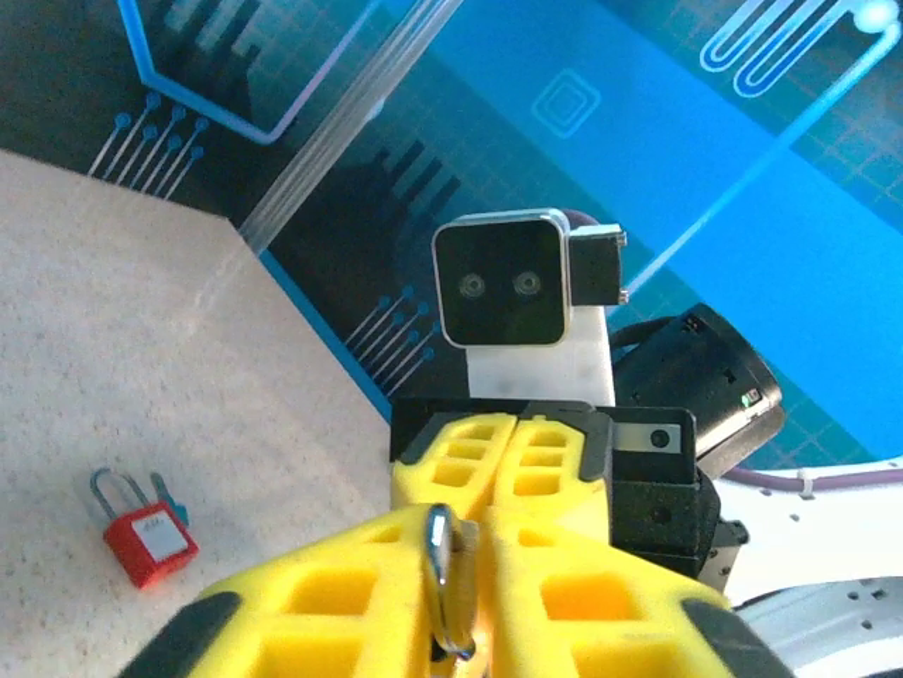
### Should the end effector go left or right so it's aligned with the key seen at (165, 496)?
left

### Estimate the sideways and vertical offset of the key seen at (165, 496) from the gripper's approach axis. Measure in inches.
left by 8.7in / down by 8.7in

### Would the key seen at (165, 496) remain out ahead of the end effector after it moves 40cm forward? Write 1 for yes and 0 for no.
0

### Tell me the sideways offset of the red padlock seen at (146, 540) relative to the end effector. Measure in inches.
left by 7.9in

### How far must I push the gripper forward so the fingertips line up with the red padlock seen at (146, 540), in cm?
18.2cm

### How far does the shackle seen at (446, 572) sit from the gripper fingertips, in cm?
1.3cm

